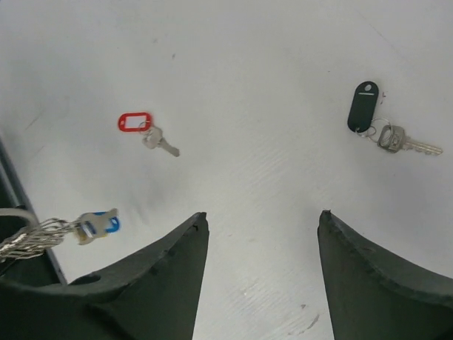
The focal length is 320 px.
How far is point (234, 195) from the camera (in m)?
0.328
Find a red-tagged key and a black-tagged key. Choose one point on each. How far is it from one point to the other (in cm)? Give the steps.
Red-tagged key: at (135, 121), depth ≈ 37.5 cm
Black-tagged key: at (366, 92), depth ≈ 29.3 cm
Difference across the image ≈ 24.6 cm
Depth difference = 37.5 - 29.3 = 8.2 cm
Straight-line distance = sqrt(difference across the image^2 + depth difference^2) = sqrt(24.6^2 + 8.2^2) = 25.9 cm
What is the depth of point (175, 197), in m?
0.351
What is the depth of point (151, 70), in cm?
37.6
